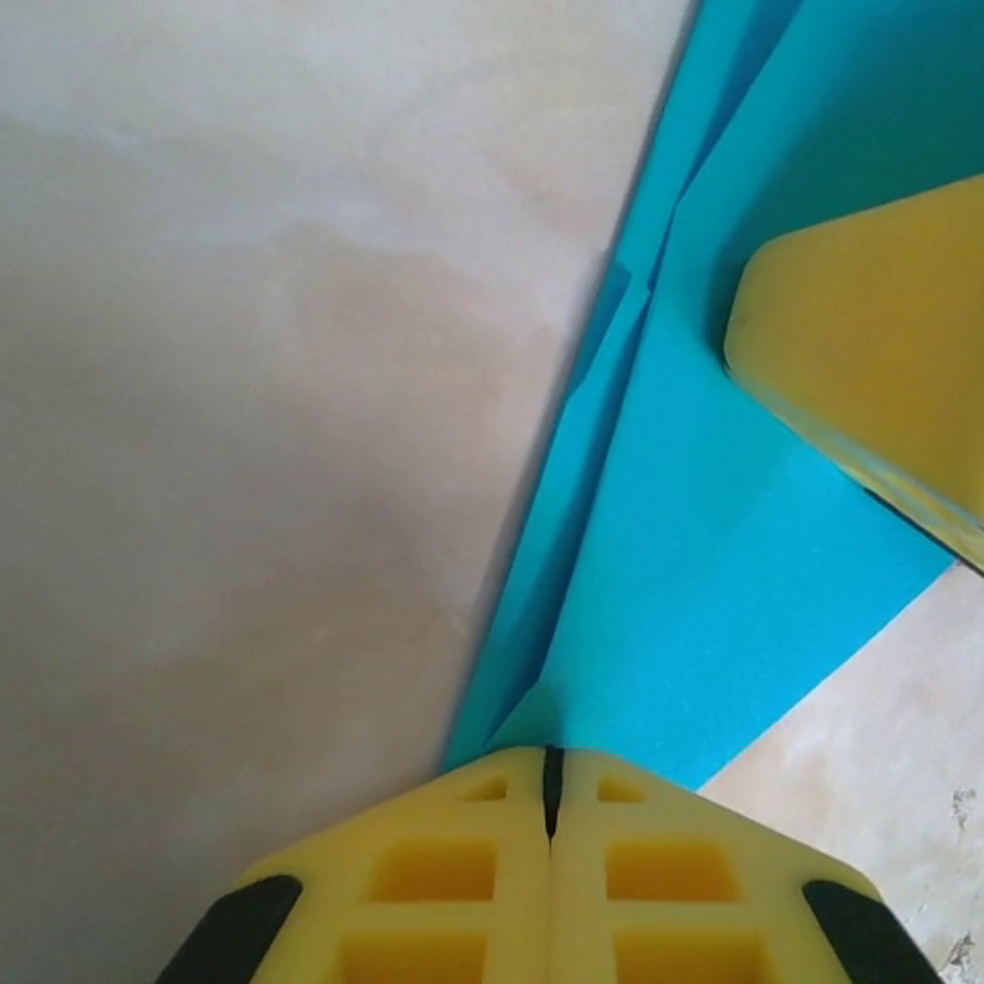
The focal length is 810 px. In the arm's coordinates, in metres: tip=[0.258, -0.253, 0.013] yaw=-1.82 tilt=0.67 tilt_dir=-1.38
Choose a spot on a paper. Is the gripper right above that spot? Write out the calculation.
Paper: pixel (722, 595)
Spot straight below the gripper: (537, 782)
Offset right in the image ≈ 0.028 m
Offset up in the image ≈ 0.019 m
Image right, in the arm's axes = (cos(yaw), sin(yaw)) = (cos(-1.82), sin(-1.82)) = (-0.247, -0.969)
Image up, in the arm's axes = (-sin(yaw), cos(yaw)) = (0.969, -0.247)
Move = offset right × image right + offset up × image up = 0.028 × (-0.247, -0.969) + 0.019 × (0.969, -0.247) = (0.011, -0.032) m
Goal = tip + move = (0.258, -0.253) + (0.011, -0.032) = (0.269, -0.285) m
Length of the move = √(0.011² + (-0.032)²) = 0.034 m
Lined up (within 0.02 m)? 0.034 ≥ 0.02, so no
